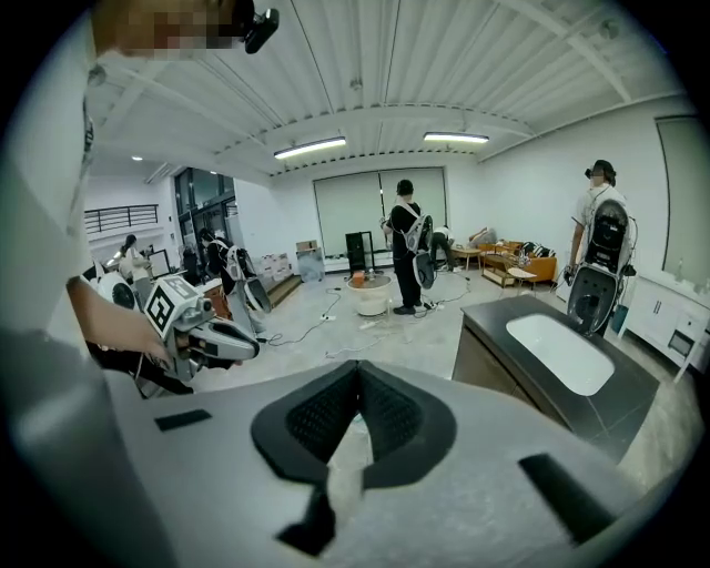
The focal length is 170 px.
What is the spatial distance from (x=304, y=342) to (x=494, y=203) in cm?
501.8

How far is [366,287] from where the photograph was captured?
7.206 ft

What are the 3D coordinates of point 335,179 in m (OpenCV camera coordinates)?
(-0.578, -2.596, 4.055)

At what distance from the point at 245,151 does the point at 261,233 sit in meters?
2.521

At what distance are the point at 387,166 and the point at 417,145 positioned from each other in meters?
0.897

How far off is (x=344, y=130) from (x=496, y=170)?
3599 millimetres

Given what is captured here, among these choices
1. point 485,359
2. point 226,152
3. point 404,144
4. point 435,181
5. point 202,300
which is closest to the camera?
point 202,300

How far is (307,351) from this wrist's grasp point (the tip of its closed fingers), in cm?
182.2

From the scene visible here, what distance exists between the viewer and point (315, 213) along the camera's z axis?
4233 millimetres

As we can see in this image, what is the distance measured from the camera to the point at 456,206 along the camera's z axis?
3881mm

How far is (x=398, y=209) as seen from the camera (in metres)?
1.731

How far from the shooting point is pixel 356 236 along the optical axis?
3.982 m

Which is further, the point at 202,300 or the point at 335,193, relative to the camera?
the point at 335,193

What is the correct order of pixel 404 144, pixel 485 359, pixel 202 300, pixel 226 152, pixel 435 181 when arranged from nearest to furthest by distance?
1. pixel 202 300
2. pixel 485 359
3. pixel 226 152
4. pixel 404 144
5. pixel 435 181

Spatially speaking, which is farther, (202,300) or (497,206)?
(497,206)

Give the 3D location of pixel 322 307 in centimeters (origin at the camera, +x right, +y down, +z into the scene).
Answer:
(-57.0, 49.1, 266.6)

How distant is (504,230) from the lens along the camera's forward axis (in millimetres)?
3177

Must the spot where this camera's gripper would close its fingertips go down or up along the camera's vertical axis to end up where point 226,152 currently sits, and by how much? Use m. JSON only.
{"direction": "up", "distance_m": 2.183}

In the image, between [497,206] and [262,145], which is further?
[497,206]

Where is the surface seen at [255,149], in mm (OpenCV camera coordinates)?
(-1805, -2278, 2281)

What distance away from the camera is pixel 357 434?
2.736ft

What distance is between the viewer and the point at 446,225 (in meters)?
4.194

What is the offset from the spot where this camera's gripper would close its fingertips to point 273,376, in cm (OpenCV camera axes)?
(-77.8, 87.4, 123.7)

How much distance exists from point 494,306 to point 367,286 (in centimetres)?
163.1

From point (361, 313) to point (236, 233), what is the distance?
199.12 inches

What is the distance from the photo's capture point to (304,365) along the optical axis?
4.856ft

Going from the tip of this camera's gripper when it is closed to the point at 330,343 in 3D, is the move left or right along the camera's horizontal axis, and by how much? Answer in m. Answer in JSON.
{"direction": "left", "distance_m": 0.298}
